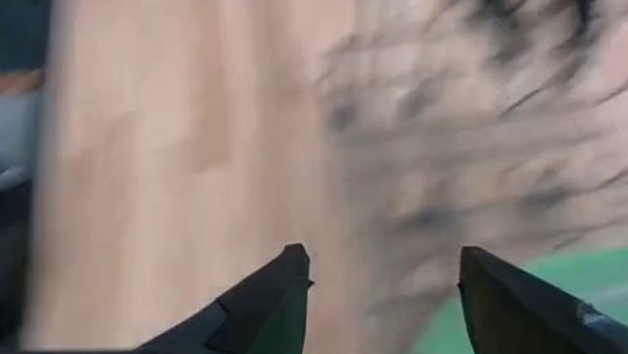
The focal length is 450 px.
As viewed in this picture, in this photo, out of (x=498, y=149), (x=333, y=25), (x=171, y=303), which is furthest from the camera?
(x=333, y=25)

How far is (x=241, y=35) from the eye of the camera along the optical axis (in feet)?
1.708

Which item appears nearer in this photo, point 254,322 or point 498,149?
point 254,322

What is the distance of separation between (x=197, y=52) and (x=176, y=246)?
22.3 centimetres

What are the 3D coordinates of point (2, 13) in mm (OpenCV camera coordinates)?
(-355, -187, 535)

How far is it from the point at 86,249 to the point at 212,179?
127 mm

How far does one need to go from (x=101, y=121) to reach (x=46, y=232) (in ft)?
0.398

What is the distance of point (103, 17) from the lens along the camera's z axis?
0.531 m

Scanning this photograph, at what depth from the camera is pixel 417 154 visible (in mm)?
455

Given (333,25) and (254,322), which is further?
(333,25)

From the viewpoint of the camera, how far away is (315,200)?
1.427 feet

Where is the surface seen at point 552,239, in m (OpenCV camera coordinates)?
(0.230, 0.060, 0.415)

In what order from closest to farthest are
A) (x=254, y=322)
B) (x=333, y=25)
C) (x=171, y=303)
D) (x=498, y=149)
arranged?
(x=254, y=322), (x=171, y=303), (x=498, y=149), (x=333, y=25)

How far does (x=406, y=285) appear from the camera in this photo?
40.0 centimetres

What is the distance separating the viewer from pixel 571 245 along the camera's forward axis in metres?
0.412

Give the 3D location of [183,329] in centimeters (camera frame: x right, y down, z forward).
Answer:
(-1.9, 2.2, 6.5)

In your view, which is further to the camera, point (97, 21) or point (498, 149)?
point (97, 21)

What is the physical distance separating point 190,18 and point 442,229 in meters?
0.371

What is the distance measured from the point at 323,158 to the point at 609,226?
289mm

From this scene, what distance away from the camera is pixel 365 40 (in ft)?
1.696

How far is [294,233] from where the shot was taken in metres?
0.421

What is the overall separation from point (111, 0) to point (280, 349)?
0.573 m

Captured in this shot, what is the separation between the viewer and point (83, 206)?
434mm
